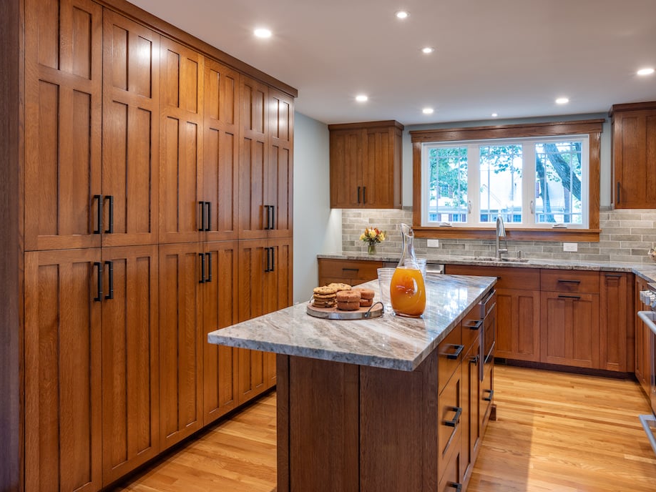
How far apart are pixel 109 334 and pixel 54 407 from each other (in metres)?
0.39

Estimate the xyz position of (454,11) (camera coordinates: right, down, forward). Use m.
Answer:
(0.63, -1.17, 2.49)

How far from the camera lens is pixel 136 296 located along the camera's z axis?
2.47 metres

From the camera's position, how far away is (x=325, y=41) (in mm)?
2913

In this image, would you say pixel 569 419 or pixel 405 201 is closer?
pixel 569 419

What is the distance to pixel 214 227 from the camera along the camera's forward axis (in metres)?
3.05

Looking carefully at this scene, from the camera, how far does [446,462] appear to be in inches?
72.9

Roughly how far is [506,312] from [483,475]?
2233mm

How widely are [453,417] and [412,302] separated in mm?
471

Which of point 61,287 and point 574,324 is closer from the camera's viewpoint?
point 61,287

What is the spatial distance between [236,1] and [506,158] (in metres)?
3.63

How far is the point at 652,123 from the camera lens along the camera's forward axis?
4413 mm

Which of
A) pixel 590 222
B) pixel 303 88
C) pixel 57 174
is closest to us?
pixel 57 174

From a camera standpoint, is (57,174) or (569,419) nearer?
(57,174)

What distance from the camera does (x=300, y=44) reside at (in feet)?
9.70

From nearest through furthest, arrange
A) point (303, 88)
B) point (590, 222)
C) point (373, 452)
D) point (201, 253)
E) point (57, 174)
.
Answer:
point (373, 452) → point (57, 174) → point (201, 253) → point (303, 88) → point (590, 222)

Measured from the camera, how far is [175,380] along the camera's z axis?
2754 mm

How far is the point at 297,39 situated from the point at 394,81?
1.10m

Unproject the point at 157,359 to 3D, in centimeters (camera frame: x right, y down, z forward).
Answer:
(-90, 60, 262)

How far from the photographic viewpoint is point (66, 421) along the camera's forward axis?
6.91 feet

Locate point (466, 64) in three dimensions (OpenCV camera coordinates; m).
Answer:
(0.92, -1.21, 3.35)

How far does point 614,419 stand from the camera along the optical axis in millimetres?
3419

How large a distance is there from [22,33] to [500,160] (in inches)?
176
